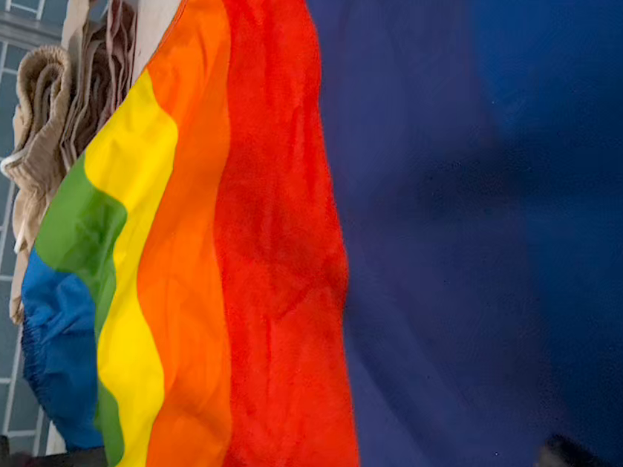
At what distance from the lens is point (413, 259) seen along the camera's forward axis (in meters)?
0.128

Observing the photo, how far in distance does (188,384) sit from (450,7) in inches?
6.46

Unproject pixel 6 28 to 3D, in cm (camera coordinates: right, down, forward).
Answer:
(-45.1, -28.3, 68.8)

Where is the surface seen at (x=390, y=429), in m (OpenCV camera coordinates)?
(0.020, 0.046, 0.134)

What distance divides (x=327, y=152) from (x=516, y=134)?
0.066 metres

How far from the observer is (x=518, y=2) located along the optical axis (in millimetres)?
104

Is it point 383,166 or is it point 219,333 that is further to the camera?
point 219,333

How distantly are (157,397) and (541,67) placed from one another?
19.9 centimetres

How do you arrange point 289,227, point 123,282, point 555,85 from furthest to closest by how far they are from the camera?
point 123,282 → point 289,227 → point 555,85

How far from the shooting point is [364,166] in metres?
0.142

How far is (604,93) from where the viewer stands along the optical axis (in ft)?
0.301

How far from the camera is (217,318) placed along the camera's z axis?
198 mm

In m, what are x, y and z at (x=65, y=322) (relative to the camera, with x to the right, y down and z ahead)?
(-0.168, 0.056, 0.338)

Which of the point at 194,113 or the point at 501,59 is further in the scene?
the point at 194,113

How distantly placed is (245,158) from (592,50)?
125mm

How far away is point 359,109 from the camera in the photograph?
0.145m

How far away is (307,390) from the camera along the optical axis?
6.34 inches

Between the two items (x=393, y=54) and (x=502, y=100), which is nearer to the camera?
(x=502, y=100)

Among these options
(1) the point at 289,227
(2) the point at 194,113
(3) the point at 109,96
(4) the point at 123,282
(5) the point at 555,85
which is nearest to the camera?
(5) the point at 555,85

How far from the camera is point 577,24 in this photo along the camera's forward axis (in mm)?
95

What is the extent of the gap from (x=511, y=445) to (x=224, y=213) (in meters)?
0.127

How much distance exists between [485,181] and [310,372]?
8.0 centimetres

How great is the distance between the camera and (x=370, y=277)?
142 mm
